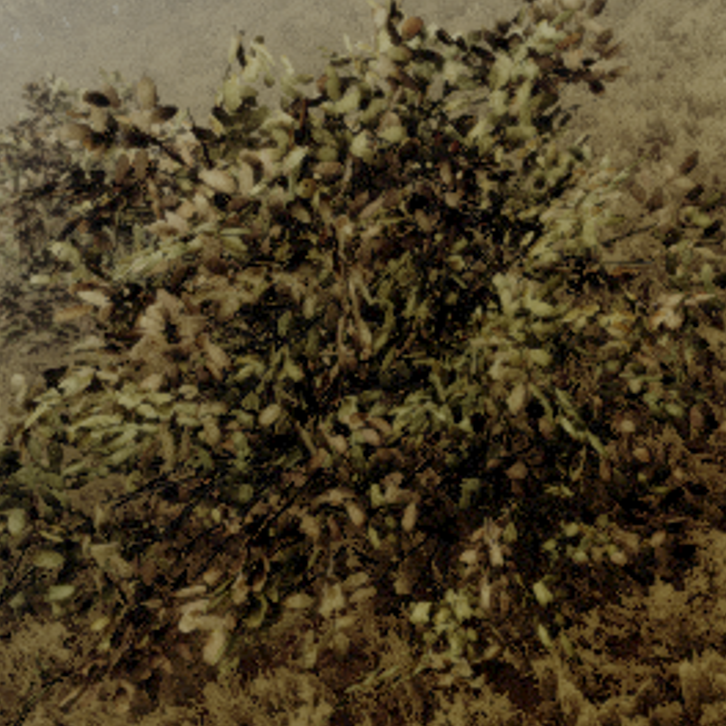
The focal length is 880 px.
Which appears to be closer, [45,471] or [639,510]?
[639,510]

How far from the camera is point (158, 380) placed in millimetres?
4708

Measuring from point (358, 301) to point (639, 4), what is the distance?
9.63 metres

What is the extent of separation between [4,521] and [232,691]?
1.89 meters

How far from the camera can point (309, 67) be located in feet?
43.0

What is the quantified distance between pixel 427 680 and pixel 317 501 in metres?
1.24

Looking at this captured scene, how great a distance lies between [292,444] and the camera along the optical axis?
13.9 ft

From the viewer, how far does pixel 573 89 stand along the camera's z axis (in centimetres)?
996

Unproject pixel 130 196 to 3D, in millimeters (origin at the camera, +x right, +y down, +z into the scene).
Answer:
(-1169, -885, 4744)

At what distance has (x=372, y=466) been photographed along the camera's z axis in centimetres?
575

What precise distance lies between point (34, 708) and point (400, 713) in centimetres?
266

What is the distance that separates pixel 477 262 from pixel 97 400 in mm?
2054

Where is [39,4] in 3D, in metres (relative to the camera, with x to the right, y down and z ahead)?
(-7.29, -8.37, 21.03)

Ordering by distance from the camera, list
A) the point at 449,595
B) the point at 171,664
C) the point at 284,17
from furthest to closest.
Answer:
the point at 284,17 > the point at 171,664 > the point at 449,595

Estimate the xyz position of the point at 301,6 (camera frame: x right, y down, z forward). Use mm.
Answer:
(-1029, -6385, 15535)

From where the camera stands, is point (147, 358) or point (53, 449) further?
point (53, 449)

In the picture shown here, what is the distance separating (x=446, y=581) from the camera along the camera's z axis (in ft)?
18.7

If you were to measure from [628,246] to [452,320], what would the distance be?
10.5 ft

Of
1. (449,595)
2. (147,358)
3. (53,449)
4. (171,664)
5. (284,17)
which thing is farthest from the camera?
(284,17)

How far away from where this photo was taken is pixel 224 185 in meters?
4.08

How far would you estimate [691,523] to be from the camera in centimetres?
502

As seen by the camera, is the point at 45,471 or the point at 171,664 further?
the point at 171,664

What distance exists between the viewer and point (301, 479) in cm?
480
